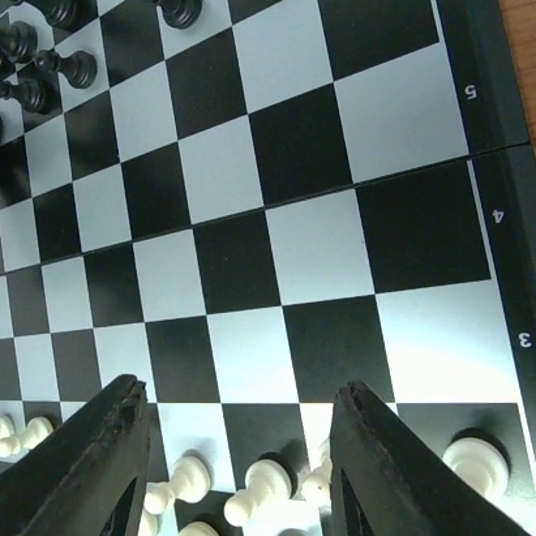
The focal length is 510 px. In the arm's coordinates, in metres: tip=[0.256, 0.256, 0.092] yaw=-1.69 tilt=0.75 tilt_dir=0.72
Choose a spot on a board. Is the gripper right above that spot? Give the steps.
Board: pixel (283, 206)
Going straight down, the gripper lands at: (375, 335)
Error right in the image ≈ -0.030 m
Error up in the image ≈ 0.039 m
Image right, in the arm's axes = (cos(yaw), sin(yaw)) = (cos(-1.69), sin(-1.69)) = (-0.119, -0.993)
Image up, in the arm's axes = (-sin(yaw), cos(yaw)) = (0.993, -0.119)
Move = error right × image right + error up × image up = -0.030 × (-0.119, -0.993) + 0.039 × (0.993, -0.119) = (0.042, 0.025) m
Target = tip + move = (0.256, 0.256) + (0.042, 0.025) = (0.298, 0.281) m
Distance to move = √(0.042² + 0.025²) = 0.049 m
Lined up (within 0.02 m)? 0.049 ≥ 0.02, so no
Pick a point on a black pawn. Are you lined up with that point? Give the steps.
Black pawn: pixel (179, 1)
Going straight down, the gripper lands at: (375, 335)
Error right in the image ≈ -0.066 m
Error up in the image ≈ 0.111 m
Image right, in the arm's axes = (cos(yaw), sin(yaw)) = (cos(-1.69), sin(-1.69)) = (-0.119, -0.993)
Image up, in the arm's axes = (-sin(yaw), cos(yaw)) = (0.993, -0.119)
Move = error right × image right + error up × image up = -0.066 × (-0.119, -0.993) + 0.111 × (0.993, -0.119) = (0.118, 0.052) m
Target = tip + move = (0.256, 0.256) + (0.118, 0.052) = (0.374, 0.308) m
Distance to move = √(0.118² + 0.052²) = 0.129 m
Lined up (within 0.02 m)? 0.129 ≥ 0.02, so no
